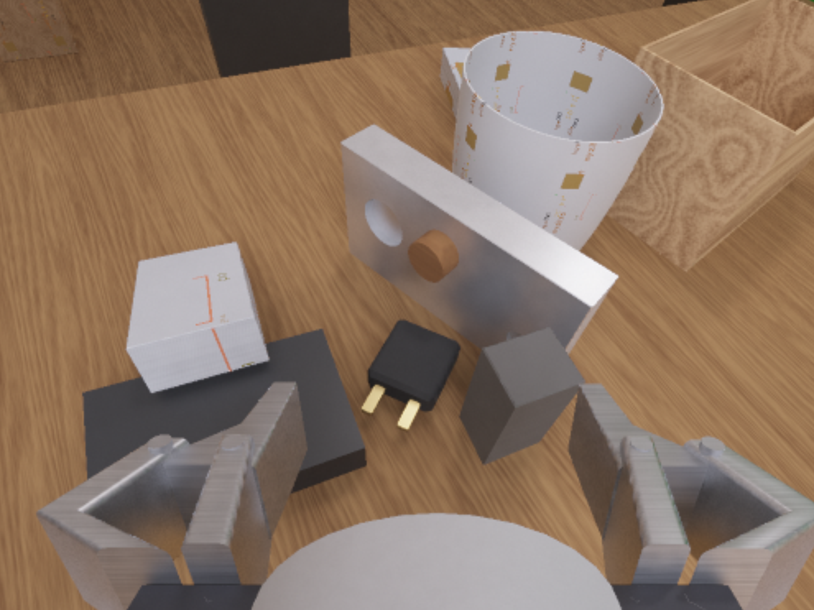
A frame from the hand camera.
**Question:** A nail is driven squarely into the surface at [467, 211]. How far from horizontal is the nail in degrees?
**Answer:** 90°

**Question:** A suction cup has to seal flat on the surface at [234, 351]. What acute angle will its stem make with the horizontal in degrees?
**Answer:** 21°

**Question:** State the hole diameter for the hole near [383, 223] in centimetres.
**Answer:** 3.1 cm

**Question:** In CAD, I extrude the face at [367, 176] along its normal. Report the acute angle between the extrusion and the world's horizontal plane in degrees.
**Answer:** 0°

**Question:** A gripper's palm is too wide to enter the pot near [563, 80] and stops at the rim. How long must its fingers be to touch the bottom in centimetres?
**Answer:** 10.7 cm

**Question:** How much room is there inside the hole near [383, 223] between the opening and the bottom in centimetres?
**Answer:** 0.6 cm

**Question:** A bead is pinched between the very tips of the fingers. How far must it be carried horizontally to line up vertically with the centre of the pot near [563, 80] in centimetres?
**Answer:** 24.8 cm

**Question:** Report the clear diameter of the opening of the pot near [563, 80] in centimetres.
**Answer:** 12.1 cm

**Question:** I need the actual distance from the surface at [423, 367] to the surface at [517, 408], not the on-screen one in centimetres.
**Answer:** 8.2 cm

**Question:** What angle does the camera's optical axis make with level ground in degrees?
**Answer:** 52°

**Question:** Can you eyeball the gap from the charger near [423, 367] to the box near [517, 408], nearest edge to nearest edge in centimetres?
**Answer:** 1.5 cm

